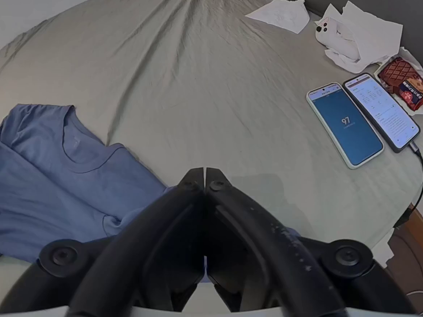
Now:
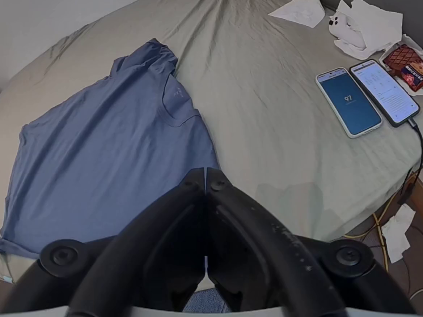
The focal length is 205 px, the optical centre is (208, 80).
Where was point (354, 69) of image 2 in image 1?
[348, 85]
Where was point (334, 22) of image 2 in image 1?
[323, 28]
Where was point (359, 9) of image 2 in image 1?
[352, 16]
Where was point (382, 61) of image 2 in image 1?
[377, 75]
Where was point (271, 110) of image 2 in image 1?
[255, 136]
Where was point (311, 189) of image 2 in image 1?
[309, 235]
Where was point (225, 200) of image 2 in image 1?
on the gripper
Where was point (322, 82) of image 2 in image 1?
[315, 101]
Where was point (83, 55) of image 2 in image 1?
[36, 55]
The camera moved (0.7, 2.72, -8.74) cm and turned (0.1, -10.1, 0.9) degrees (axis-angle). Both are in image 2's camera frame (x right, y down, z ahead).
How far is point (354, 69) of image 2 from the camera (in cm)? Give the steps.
Same point in image 1: (348, 85)
Lens distortion: too large to triangulate
Estimated depth: about 35.9 cm
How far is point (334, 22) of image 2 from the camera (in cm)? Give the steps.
Same point in image 1: (323, 28)
Lens distortion: too large to triangulate
Estimated depth: about 45.2 cm
